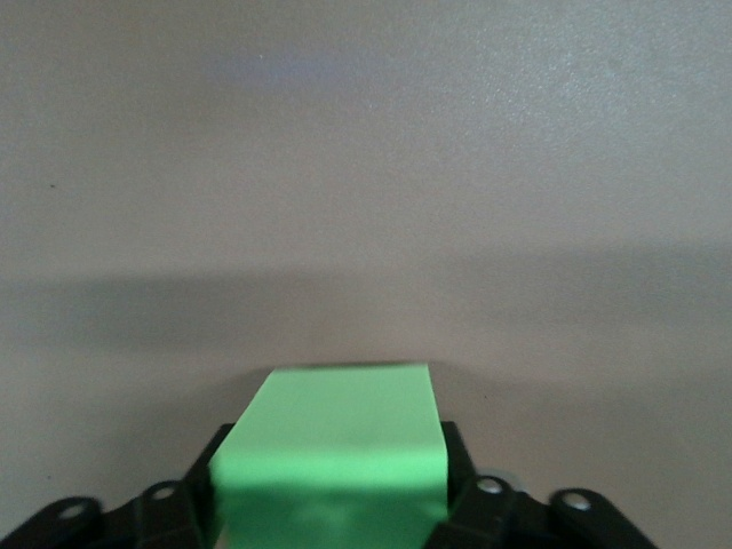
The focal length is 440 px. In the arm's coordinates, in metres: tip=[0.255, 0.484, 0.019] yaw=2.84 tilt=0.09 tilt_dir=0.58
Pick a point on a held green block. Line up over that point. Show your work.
Held green block: at (326, 439)
Going straight down, the gripper lands at: (339, 437)
Error right in the picture ≈ 0.001 m
Error up in the picture ≈ 0.023 m
Picture right, in the arm's axes = (cos(yaw), sin(yaw)) = (cos(2.84), sin(2.84)) = (-0.955, 0.297)
Picture up, in the arm's axes = (-sin(yaw), cos(yaw)) = (-0.297, -0.955)
Move = error right × picture right + error up × picture up = 0.001 × (-0.955, 0.297) + 0.023 × (-0.297, -0.955) = (-0.008, -0.022) m
New position = tip + move = (0.255, 0.484) + (-0.008, -0.022) = (0.247, 0.462) m
Distance to move = √((-0.008)² + (-0.022)²) = 0.023 m
Lined up to begin with (within 0.02 m)? 0.023 ≥ 0.02, so no
